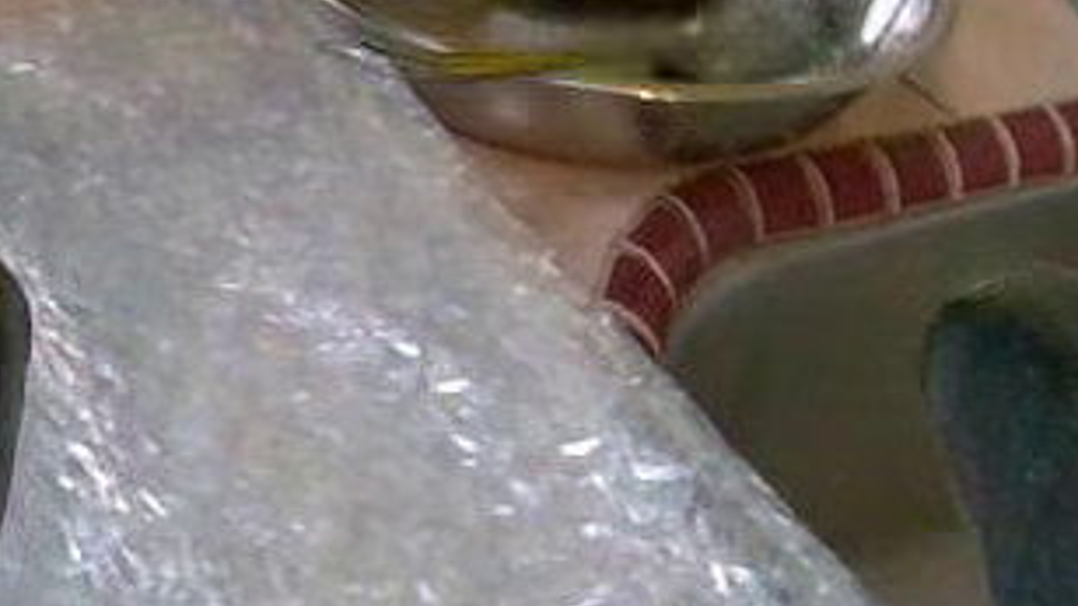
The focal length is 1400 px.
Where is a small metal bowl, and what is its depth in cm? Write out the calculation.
Pixel: (845, 26)
Opposite edges: (341, 16), (943, 32)
Size in the image = √((943 − 341)² + (32 − 16)²) = 602 px
Actual size ≈ 13.2 cm
Distance from the camera = focal length × actual size ÷ size in the image = 1400 × 13.2 ÷ 602 = 30.7 cm
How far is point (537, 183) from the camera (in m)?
0.29
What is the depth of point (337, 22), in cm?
29.6
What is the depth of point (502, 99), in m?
0.29
